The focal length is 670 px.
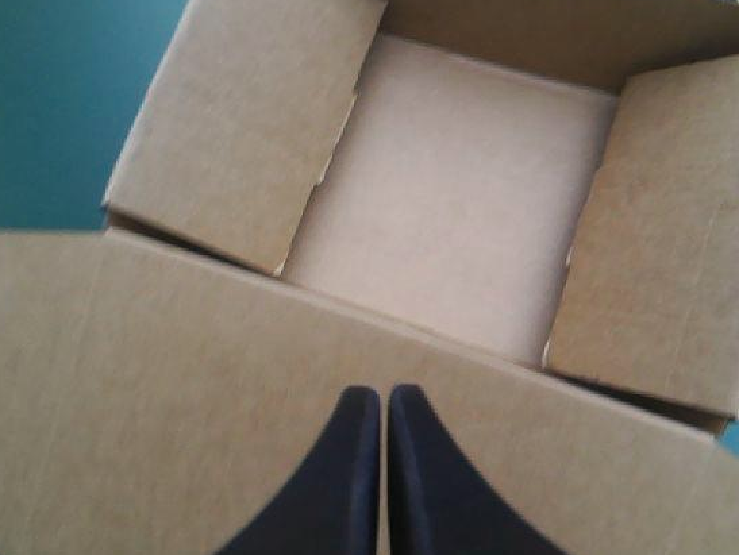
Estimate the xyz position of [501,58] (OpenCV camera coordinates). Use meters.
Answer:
(0.082, -0.135, 0.410)

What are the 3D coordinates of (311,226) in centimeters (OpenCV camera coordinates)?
(-3.5, -3.1, 40.4)

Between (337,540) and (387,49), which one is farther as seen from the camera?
(387,49)

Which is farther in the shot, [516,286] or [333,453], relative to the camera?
[516,286]

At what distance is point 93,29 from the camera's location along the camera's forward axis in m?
0.437

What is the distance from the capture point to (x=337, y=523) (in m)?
0.077

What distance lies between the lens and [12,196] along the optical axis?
41.5 cm

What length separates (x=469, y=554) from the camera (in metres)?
0.070

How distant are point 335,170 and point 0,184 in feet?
0.682

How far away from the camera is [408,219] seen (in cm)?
40.3

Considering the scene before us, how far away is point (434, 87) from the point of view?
1.381 feet

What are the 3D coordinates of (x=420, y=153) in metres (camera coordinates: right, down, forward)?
(0.032, -0.077, 0.412)

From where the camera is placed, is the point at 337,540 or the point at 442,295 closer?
the point at 337,540

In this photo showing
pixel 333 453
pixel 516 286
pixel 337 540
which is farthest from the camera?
pixel 516 286

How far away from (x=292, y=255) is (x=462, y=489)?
32.4cm

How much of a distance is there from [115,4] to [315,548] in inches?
17.87

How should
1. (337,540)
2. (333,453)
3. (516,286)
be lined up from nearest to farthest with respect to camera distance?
(337,540)
(333,453)
(516,286)

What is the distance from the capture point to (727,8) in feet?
1.005

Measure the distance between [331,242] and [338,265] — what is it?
0.59 inches

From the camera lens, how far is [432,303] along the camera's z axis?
0.392 m

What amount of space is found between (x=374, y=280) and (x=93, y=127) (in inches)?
8.03

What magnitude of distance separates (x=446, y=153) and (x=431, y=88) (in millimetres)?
45

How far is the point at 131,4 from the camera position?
1.443ft
